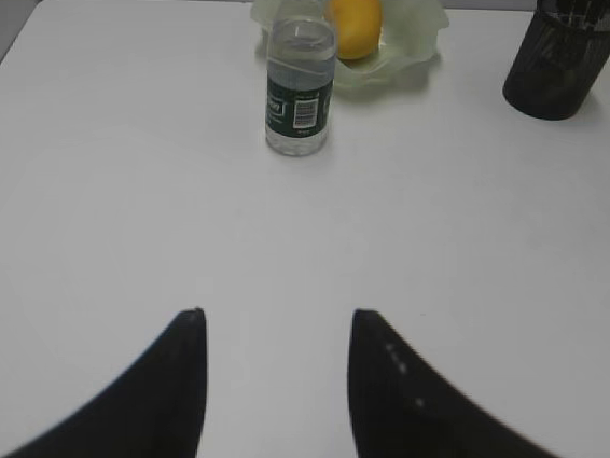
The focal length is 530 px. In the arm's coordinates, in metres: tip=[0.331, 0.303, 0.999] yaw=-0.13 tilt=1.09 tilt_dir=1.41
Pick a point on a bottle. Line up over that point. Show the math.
Bottle: at (302, 44)
Where the gripper would land: below the picture
Gap right in the picture ~ 0.031 m
Gap up in the picture ~ 0.320 m
Picture right, in the arm's axes = (cos(yaw), sin(yaw)) = (cos(-0.13), sin(-0.13)) = (0.992, -0.130)
Picture up, in the arm's axes = (-sin(yaw), cos(yaw)) = (0.130, 0.992)
Move = gap right * picture right + gap up * picture up = 0.031 * (0.992, -0.130) + 0.320 * (0.130, 0.992) = (0.072, 0.313) m
Goal = tip + move = (0.331, 0.303) + (0.072, 0.313) = (0.403, 0.616) m
Distance to move = sqrt(0.072**2 + 0.313**2) = 0.321 m
Lined up to begin with (within 0.02 m)? 0.321 >= 0.02, so no
